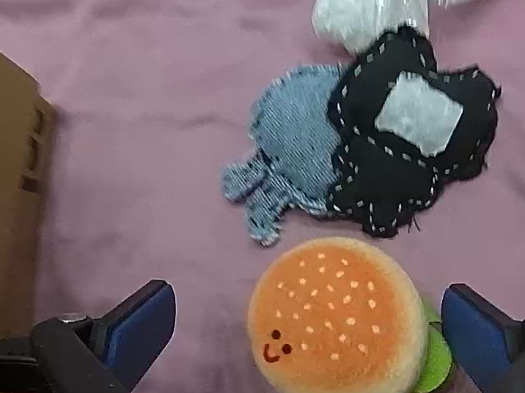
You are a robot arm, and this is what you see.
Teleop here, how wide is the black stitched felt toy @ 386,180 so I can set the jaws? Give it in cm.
5.7 cm wide.
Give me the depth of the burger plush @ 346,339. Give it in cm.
Roughly 11.8 cm from the viewpoint.
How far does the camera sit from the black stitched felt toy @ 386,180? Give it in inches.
The black stitched felt toy @ 386,180 sits about 7.3 in away.
